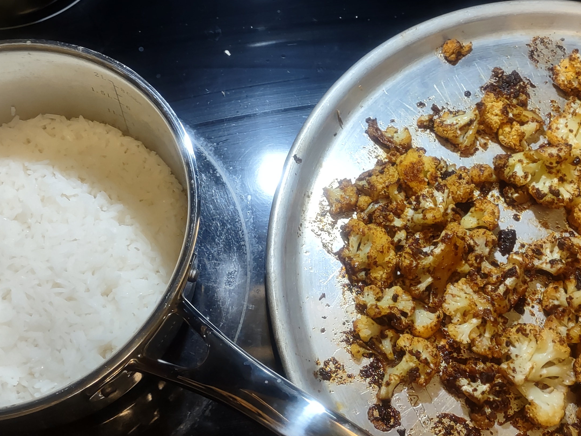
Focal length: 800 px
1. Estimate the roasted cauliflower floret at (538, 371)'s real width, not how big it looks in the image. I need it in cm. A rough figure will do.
3cm.
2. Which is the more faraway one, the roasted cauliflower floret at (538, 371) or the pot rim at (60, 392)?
The roasted cauliflower floret.
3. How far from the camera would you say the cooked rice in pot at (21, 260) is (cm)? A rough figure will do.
40cm.
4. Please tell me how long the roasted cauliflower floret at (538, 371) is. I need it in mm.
53mm.
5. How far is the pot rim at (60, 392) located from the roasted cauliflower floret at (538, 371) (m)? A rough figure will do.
0.23m.
